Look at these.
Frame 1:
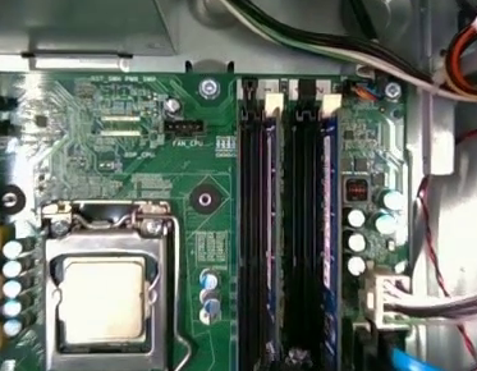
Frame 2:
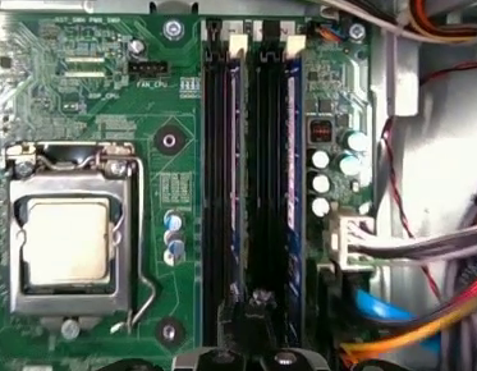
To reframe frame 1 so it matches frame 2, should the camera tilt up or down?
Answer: down
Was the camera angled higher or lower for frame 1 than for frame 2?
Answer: higher
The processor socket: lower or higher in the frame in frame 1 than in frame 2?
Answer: lower
